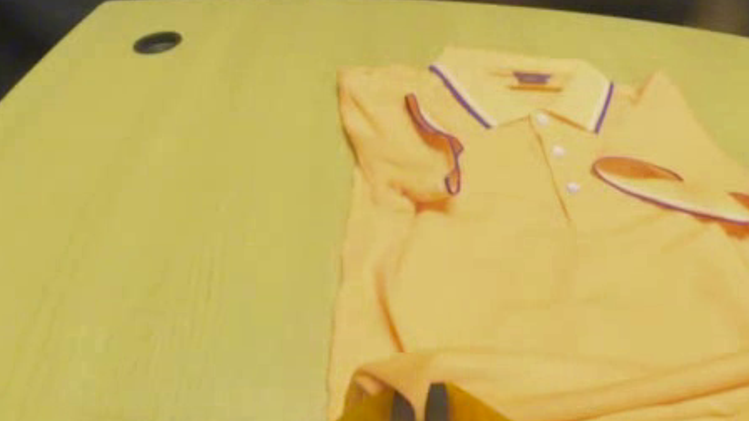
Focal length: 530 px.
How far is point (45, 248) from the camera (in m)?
0.321
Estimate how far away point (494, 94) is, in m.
0.510
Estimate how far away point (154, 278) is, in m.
0.315
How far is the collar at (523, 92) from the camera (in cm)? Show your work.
True size ≈ 16.8 cm
Edge pixels: (445, 85), (611, 101)
Apparent size = √((611 − 445)² + (101 − 85)²) = 167 px
Depth = focal length × true size ÷ apparent size = 530 × 16.8 ÷ 167 = 53.3 cm
